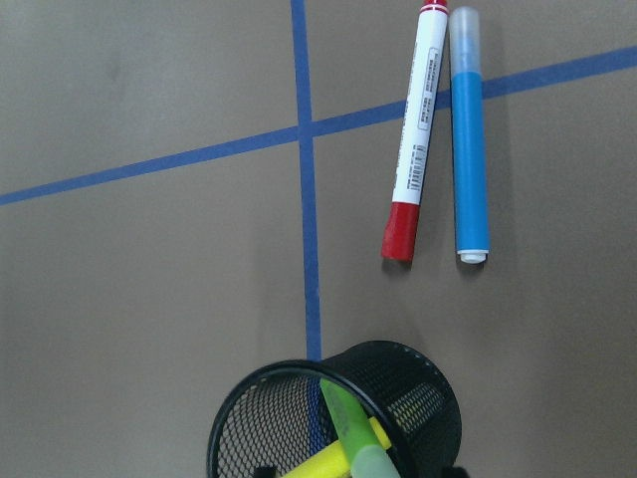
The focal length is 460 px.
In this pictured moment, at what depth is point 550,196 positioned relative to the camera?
22.6 cm

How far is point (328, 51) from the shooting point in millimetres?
291

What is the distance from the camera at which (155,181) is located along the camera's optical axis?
35.1 centimetres

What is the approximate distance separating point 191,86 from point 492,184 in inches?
8.99

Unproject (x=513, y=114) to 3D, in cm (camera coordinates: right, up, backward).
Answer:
(10.1, 6.4, -23.7)

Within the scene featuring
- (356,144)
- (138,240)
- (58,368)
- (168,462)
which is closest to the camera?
(356,144)

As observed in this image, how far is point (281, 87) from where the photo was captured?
0.305m

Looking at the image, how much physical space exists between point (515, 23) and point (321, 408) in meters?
0.235

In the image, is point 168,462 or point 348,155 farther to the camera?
point 168,462

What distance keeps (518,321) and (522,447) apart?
0.061 m

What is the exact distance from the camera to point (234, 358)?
30.5 cm

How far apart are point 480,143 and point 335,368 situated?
0.449 ft

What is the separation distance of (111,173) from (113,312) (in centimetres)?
11.2

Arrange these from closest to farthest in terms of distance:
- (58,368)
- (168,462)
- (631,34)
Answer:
1. (631,34)
2. (168,462)
3. (58,368)

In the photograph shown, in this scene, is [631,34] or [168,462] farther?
[168,462]

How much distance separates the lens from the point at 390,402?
181mm

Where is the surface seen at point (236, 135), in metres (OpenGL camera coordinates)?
(-0.057, 0.071, -0.319)

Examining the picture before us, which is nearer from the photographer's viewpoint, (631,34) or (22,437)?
(631,34)

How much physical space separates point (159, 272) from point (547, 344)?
260mm

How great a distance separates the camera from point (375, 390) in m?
0.180

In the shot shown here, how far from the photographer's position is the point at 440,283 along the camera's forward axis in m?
0.247

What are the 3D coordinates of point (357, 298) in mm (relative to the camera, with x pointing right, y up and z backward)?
(23, -35, -268)

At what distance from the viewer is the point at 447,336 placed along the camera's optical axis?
243 mm
